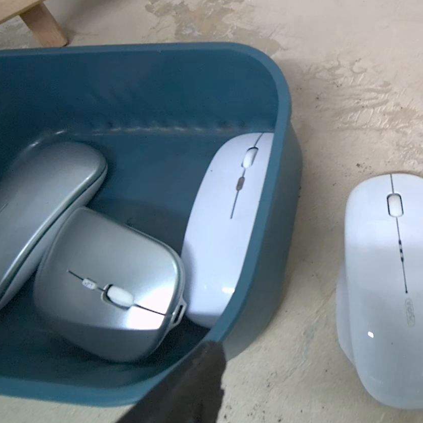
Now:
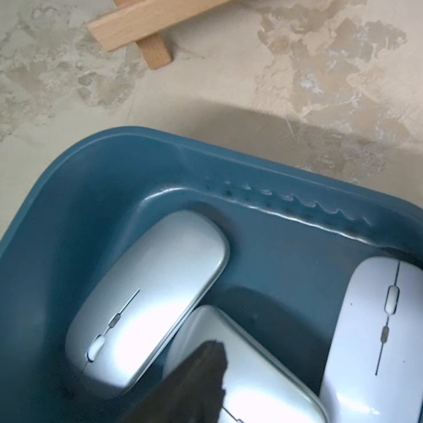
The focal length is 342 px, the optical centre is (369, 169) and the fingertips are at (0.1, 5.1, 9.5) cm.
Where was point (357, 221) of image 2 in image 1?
[226, 113]
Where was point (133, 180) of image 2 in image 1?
[13, 125]
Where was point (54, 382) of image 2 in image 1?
out of view
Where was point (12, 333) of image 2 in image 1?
out of view
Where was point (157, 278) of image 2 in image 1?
[26, 191]
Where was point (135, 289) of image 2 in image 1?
[3, 204]
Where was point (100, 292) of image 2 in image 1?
out of view
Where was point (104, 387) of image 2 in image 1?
out of view
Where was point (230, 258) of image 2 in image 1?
[108, 175]
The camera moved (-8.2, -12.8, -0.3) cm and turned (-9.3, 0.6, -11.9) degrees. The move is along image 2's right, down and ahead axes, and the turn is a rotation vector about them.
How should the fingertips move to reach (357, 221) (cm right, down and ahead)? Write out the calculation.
Match in image 1: (226, 113)
Lens distortion: small
Without the rotation = (226, 113) rotated by (9.3, -0.6, 11.9) degrees = (236, 23)
Shift in y = 23 − 221 = -198 px
Pixels from centre = 23 − 169 = -146 px
Depth = (focal length × move down − pixels from centre × move ahead) ÷ shift = (342 × (-12.8) − (-146) × (-0.3)) ÷ (-198) = (-4377.6 − 43.8) ÷ (-198) = -4421.4 ÷ (-198) = 22.3 cm
Right of the camera ≈ -0.8 cm
Down from the camera ≈ 3.1 cm
Offset = (right, down, depth) − fingertips = (-0.8, 3.1, 22.3) − (0.1, 5.1, 9.5) = (-0.9, -2.0, 12.8) cm
If I closed now, would that point be between the fingertips? no
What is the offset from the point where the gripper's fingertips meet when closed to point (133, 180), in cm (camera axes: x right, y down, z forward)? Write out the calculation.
Match in image 1: (13, 125)
Lens distortion: small
Without the rotation = (13, 125) rotated by (9.3, -0.6, 11.9) degrees = (10, -13)
Shift in y = -13 − 180 = -193 px
Pixels from centre = -13 − 169 = -182 px
Depth = (focal length × move down − pixels from centre × move ahead) ÷ shift = (342 × (-12.8) − (-182) × (-0.3)) ÷ (-193) = (-4377.6 − 54.6) ÷ (-193) = -4432.2 ÷ (-193) = 23.0 cm
Right of the camera = (x − centre x) × depth ÷ focal length = (133 − 369) × 23.0 ÷ 342 = -15.9 cm
Down from the camera = (y − centre y) × depth ÷ focal length = (180 − 169) × 23.0 ÷ 342 = 0.7 cm
Offset = (right, down, depth) − fingertips = (-15.9, 0.7, 23.0) − (0.1, 5.1, 9.5) = (-16.0, -4.4, 13.5) cm
If I closed now, would that point be between the fingertips? no
